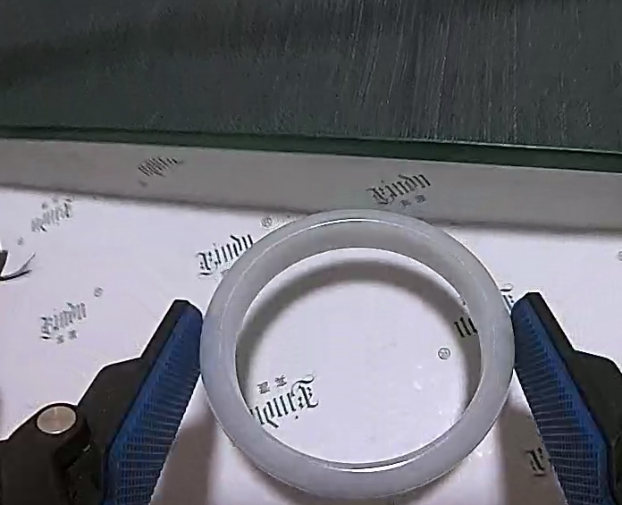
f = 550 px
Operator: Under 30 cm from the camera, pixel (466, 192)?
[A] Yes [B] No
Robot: A
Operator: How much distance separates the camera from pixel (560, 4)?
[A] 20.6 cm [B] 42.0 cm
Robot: A
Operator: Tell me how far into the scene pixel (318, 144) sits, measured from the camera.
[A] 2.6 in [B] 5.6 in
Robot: B
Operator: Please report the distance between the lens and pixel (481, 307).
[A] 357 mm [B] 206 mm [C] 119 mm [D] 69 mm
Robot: C
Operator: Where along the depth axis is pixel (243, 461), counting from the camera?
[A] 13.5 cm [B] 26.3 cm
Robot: A
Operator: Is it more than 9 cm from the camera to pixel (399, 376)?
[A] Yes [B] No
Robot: A
